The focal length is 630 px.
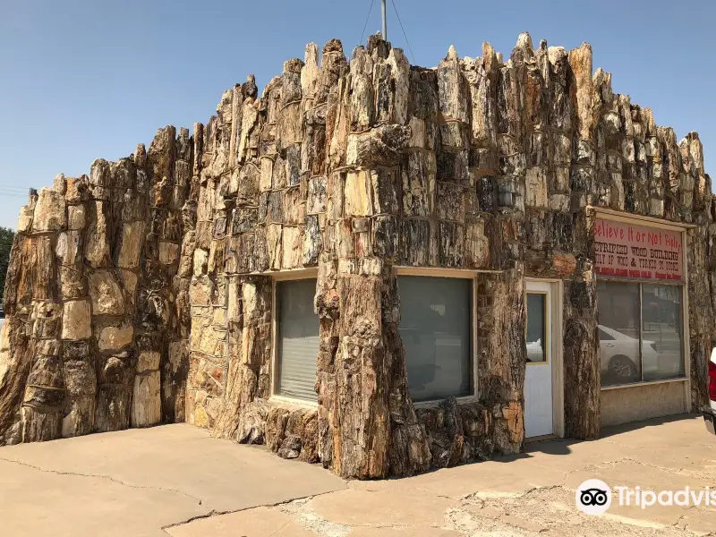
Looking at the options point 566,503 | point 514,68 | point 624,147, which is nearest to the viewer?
point 566,503

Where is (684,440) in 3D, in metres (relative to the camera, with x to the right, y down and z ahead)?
(4.64, 2.45, 8.85)

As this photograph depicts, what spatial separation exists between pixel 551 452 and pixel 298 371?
3415 mm

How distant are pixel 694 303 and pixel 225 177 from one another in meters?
8.54

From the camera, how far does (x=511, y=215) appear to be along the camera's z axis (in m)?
8.13

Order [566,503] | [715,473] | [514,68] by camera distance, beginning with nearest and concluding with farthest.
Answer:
[566,503]
[715,473]
[514,68]

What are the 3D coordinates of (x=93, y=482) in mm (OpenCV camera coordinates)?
(-2795, 2267, 6738)

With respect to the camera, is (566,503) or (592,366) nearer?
(566,503)

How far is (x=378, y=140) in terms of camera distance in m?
6.95

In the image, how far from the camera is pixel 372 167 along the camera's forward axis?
22.9ft

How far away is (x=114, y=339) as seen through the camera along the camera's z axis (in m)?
9.44

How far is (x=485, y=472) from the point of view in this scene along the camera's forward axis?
6993 mm

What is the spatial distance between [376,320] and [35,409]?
5200 mm

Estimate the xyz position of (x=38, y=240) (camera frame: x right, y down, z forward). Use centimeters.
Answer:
(-451, -40, 900)

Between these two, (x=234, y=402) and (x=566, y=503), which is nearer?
(x=566, y=503)

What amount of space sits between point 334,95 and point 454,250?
7.67 feet

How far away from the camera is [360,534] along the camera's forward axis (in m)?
5.16

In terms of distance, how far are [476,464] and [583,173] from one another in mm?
4599

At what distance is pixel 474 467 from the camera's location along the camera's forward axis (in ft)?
23.5

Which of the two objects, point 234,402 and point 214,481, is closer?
point 214,481

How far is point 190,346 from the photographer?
1017cm

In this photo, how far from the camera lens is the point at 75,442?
28.2 ft

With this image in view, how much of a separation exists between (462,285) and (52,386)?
581 centimetres
